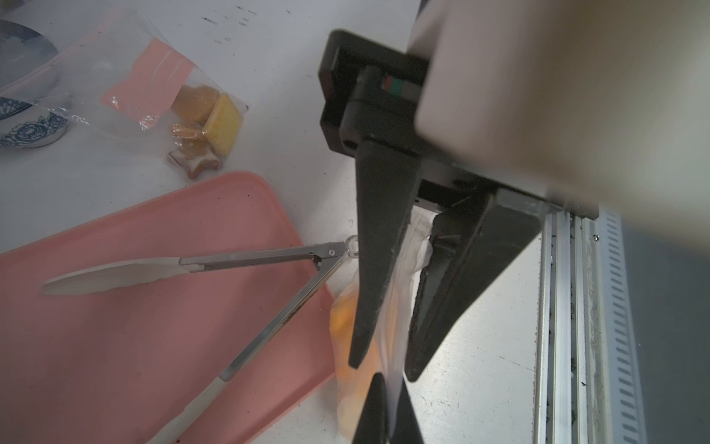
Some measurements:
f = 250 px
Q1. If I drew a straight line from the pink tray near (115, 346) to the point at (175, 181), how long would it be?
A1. Around 0.147 m.

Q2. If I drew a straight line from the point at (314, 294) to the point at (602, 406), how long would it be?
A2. Around 0.337 m.

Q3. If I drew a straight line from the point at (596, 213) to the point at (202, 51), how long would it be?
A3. Around 0.584 m.

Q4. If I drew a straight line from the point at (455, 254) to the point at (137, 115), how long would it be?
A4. Around 0.304 m.

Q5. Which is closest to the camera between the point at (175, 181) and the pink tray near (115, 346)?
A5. It's the pink tray near (115, 346).

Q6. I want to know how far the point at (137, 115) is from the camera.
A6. 0.230 m from the camera.

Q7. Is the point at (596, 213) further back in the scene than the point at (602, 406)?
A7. yes

